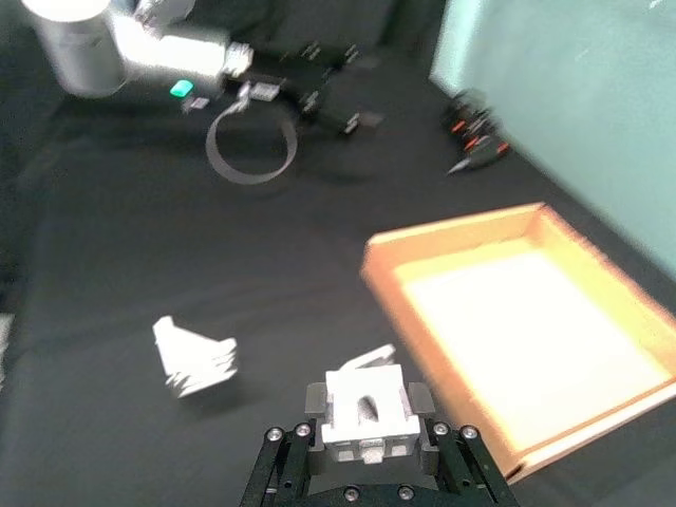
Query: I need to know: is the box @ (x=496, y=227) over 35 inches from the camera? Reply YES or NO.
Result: NO
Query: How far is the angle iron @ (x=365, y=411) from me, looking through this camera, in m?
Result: 0.147 meters, roughly.
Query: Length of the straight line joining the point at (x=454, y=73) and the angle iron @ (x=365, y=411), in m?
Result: About 1.158 meters, straight-line.
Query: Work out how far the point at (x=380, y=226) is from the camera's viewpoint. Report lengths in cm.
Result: Its depth is about 43.1 centimeters.
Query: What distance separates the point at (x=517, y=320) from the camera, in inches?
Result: The camera is 14.3 inches from the point at (x=517, y=320).
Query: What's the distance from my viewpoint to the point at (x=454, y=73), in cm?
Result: It's roughly 112.1 centimeters from the lens.
